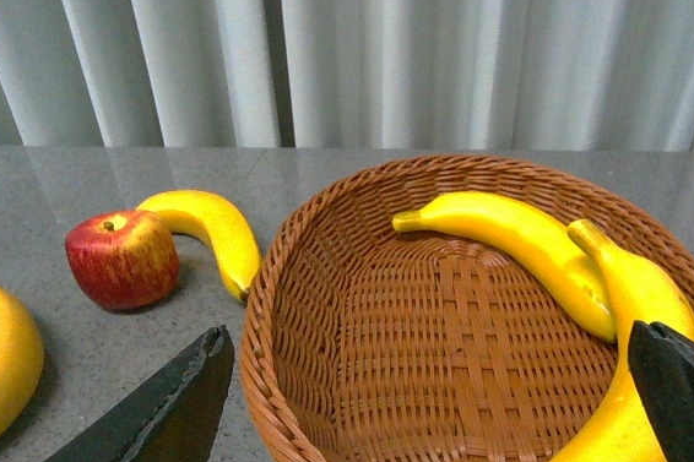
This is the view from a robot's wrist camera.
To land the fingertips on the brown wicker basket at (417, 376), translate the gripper 15 millimeters right, 145 millimeters down and 123 millimeters forward.
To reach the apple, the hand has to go left.
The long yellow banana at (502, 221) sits 284 millimeters from the gripper's fingertips.
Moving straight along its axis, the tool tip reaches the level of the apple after 190 millimeters.
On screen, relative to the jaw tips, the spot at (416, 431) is lower.
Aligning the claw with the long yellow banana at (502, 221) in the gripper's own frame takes 87 millimeters right and 112 millimeters down.
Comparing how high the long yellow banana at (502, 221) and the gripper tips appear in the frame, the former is higher.
